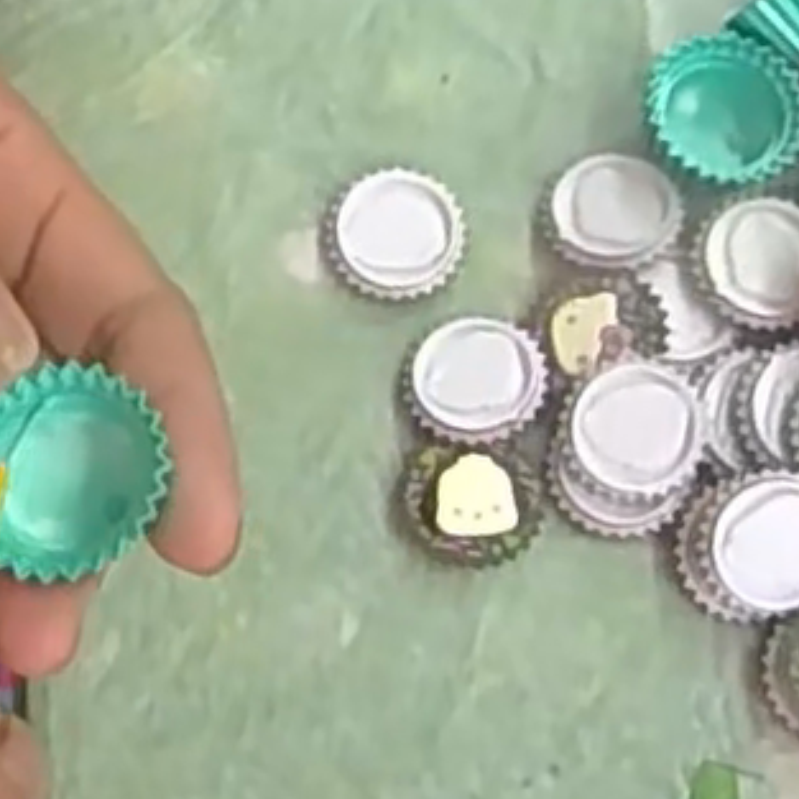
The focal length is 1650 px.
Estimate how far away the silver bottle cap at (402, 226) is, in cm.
34.0
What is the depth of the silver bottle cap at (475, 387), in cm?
32.9
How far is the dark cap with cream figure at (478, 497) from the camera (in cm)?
32.5
